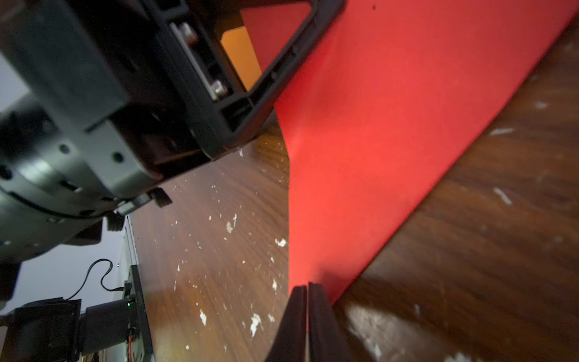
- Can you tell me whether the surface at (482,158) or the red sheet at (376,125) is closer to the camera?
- the surface at (482,158)
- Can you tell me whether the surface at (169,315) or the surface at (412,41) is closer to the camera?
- the surface at (412,41)
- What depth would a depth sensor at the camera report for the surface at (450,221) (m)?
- 0.069 m
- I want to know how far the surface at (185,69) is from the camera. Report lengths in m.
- 0.081 m
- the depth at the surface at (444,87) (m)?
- 0.071 m
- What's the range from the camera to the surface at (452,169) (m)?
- 0.070 m
